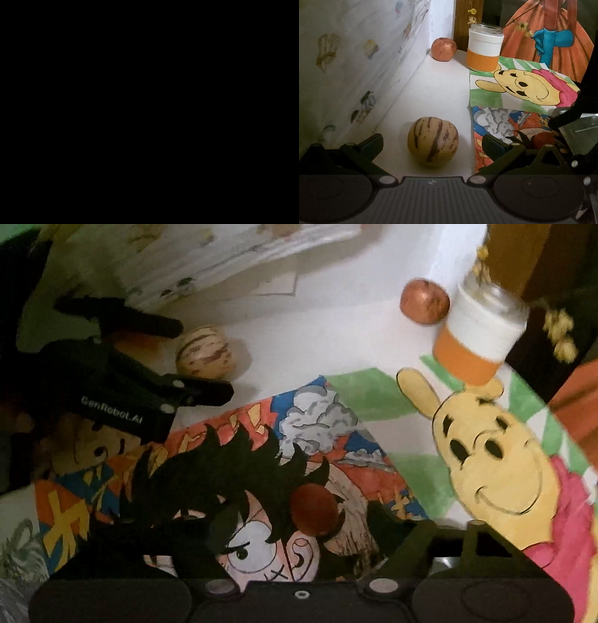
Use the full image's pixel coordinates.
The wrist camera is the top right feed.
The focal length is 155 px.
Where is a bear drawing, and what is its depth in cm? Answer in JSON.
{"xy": [523, 86], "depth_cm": 30.9}
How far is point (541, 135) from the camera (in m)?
0.162
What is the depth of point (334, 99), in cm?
8.8
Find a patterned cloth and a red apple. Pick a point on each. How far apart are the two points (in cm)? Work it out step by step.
Patterned cloth: at (337, 46), depth: about 8.1 cm
Red apple: at (443, 49), depth: about 36.0 cm
Offset across the image: about 12.1 cm
Depth offset = 36.0 - 8.1 = 27.9 cm
Straight-line distance = sqrt(offset across the image^2 + depth offset^2) = sqrt(12.1^2 + 27.9^2) = 30.4 cm
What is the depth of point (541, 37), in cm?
52.7
